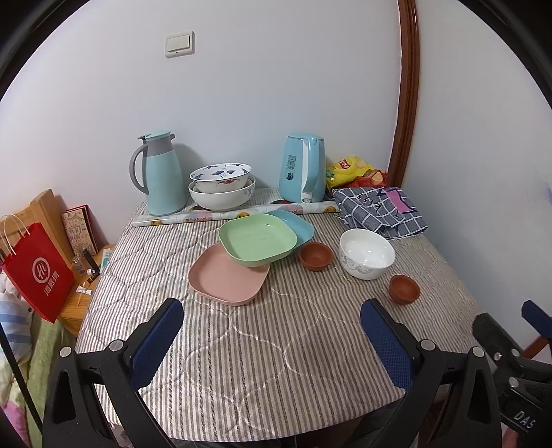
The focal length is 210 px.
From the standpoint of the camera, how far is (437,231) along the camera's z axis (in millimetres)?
583

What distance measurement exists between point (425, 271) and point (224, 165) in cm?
66.1

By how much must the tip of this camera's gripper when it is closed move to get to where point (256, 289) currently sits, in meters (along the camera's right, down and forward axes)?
(-0.028, 0.056, 0.243)

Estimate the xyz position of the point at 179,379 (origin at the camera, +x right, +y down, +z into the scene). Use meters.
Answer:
(-0.135, 0.204, 0.238)

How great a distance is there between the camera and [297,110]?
58.9 centimetres

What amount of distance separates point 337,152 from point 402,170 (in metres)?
0.299

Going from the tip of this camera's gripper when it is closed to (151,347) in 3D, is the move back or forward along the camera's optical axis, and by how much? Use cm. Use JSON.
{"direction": "back", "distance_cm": 6.0}

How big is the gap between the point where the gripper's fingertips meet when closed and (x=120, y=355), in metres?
0.094

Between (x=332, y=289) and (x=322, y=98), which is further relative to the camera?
(x=322, y=98)

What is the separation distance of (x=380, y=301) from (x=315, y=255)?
0.553ft

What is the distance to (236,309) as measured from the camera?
348 mm

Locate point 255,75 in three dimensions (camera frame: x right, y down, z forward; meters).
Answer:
(-0.053, -0.499, 0.501)

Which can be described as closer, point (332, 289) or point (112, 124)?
point (332, 289)

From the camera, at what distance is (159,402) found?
0.202m

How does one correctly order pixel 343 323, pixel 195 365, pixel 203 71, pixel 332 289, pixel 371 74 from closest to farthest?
1. pixel 195 365
2. pixel 343 323
3. pixel 332 289
4. pixel 203 71
5. pixel 371 74

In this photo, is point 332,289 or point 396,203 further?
point 396,203

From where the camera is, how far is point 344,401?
221mm

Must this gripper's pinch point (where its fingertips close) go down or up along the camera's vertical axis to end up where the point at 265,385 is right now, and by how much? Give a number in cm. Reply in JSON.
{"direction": "down", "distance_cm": 16.8}

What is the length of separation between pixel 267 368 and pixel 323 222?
1.322ft

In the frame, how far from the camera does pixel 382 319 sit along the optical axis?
0.086 metres

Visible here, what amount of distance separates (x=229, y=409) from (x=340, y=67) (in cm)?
90.1

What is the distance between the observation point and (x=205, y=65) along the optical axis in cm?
45.0

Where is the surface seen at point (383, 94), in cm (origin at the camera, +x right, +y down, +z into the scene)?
(41.5, -54.2, 57.1)

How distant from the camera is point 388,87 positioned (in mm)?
551

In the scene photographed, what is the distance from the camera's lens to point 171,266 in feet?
1.373

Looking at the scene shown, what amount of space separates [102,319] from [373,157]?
97.7 centimetres

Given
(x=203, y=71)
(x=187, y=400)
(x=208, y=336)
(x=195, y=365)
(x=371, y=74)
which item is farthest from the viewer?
(x=371, y=74)
